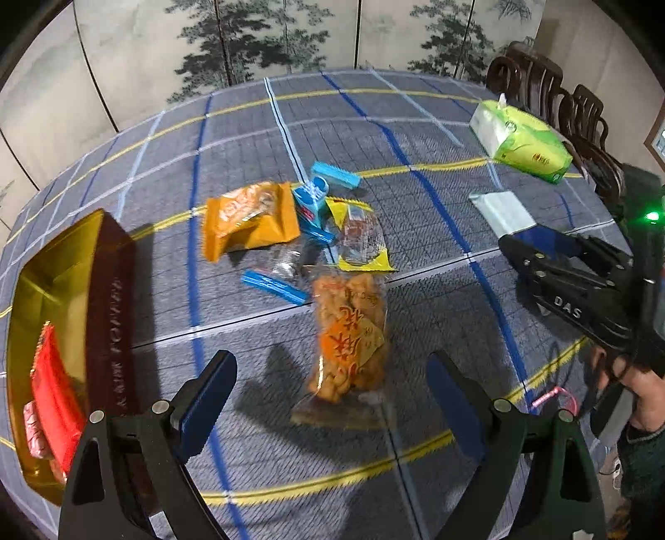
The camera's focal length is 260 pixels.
which is deeper the spot at (147,107) or the spot at (437,315)
Answer: spot at (147,107)
How far does the spot at (489,207) sit from the spot at (147,107)? [millimeters] Leave out the unit.
Answer: 1061
Straight-line distance, the spot at (437,315) to the spot at (546,337)? [millimeters] Leave out the unit.
Answer: 106
